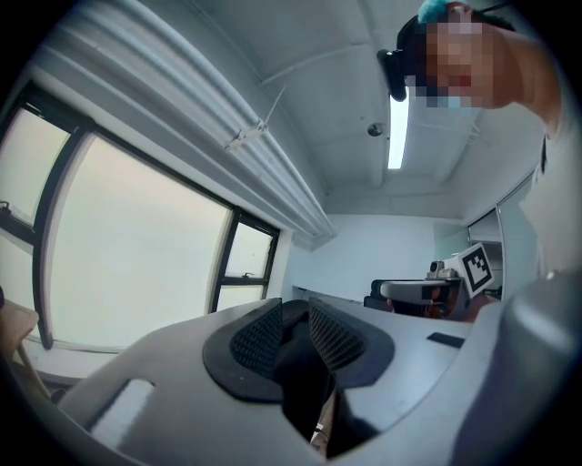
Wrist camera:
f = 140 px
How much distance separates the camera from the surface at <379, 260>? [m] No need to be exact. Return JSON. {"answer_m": 2.2}
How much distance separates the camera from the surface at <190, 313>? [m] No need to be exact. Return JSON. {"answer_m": 1.1}
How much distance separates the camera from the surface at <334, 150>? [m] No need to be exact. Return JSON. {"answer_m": 2.2}
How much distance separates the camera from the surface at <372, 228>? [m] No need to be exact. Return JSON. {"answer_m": 2.5}
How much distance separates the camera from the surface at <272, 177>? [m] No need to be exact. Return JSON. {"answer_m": 1.2}
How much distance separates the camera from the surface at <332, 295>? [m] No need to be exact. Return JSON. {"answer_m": 2.4}
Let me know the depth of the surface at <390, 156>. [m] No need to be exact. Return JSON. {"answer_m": 1.4}
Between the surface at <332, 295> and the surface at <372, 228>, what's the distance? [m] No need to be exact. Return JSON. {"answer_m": 1.5}
